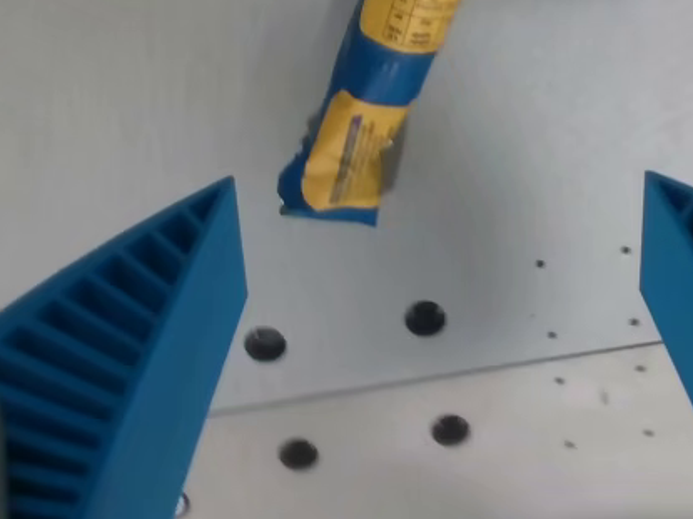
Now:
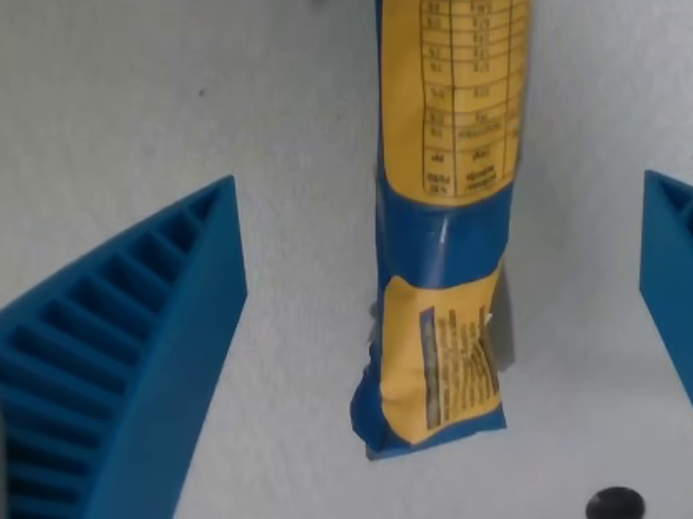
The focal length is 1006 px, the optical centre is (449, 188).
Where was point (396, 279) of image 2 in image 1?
[342, 92]
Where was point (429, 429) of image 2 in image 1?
[330, 203]
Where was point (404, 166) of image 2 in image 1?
[375, 16]
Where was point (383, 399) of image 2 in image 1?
[304, 174]
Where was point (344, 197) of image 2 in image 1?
[318, 35]
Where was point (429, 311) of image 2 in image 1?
[359, 117]
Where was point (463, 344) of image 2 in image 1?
[372, 148]
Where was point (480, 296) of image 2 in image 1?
[392, 119]
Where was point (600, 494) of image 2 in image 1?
[419, 304]
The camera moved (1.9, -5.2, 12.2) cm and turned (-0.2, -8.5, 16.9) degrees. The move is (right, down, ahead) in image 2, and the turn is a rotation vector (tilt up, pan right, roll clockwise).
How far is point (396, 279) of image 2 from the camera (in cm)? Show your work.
In image 1: (342, 92)
Lens distortion: small
Corrected for the turn = (342, 92) rotated by (0.2, 8.5, -16.9) degrees = (466, 102)
Disparity in y = 102 - 279 = -177 px
Pixels from centre = 102 - 188 = -86 px
Depth = (focal length · move down - pixels from centre · move ahead) / disparity = (1006 · (-5.2) - (-86) · 12.2) / (-177) = (-5231.2 - (-1049.2)) / (-177) = -4182 / (-177) = 23.6 cm
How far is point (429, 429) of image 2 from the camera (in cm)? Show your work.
In image 1: (330, 203)
Lens distortion: small
Corrected for the turn = (330, 203) rotated by (0.2, 8.5, -16.9) degrees = (487, 211)
Disparity in y = 211 - 429 = -218 px
Pixels from centre = 211 - 188 = 23 px
Depth = (focal length · move down - pixels from centre · move ahead) / disparity = (1006 · (-5.2) - 23 · 12.2) / (-218) = (-5231.2 - 280.6) / (-218) = -5511.8 / (-218) = 25.3 cm
